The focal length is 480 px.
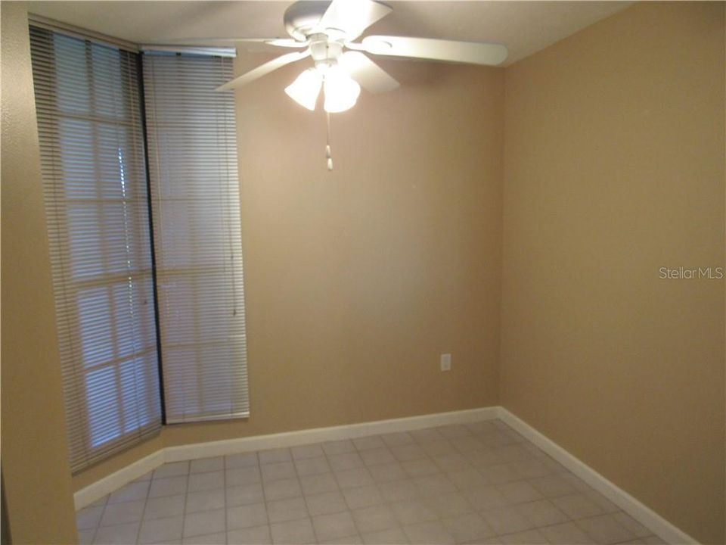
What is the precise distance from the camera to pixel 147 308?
8.77ft

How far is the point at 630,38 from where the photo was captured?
214 cm

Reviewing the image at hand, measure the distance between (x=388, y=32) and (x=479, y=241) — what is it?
1.42 m

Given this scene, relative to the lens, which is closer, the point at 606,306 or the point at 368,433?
the point at 606,306

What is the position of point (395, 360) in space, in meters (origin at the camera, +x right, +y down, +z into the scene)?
(0.21, 0.57, 3.13)

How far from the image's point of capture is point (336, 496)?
8.14 feet

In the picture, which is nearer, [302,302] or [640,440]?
[640,440]

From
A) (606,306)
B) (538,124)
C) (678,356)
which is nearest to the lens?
(678,356)

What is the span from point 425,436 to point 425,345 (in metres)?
0.58

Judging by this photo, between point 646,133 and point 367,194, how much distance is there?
1476 mm

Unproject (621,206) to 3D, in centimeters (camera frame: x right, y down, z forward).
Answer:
(120, -31, 225)

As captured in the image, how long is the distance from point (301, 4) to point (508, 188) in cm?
190

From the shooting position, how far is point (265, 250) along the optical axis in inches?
111

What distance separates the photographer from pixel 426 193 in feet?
9.96

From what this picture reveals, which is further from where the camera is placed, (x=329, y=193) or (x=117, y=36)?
(x=329, y=193)

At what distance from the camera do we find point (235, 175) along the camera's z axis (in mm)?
2723

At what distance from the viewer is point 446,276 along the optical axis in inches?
124

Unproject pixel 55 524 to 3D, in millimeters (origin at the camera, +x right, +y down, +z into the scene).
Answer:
(-854, 700, 1345)

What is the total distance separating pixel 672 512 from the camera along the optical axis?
2084 millimetres

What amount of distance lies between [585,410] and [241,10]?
2.56 meters

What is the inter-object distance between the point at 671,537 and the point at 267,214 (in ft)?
8.20

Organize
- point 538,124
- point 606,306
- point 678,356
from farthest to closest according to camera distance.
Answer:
point 538,124 → point 606,306 → point 678,356

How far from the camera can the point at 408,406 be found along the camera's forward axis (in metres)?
3.20
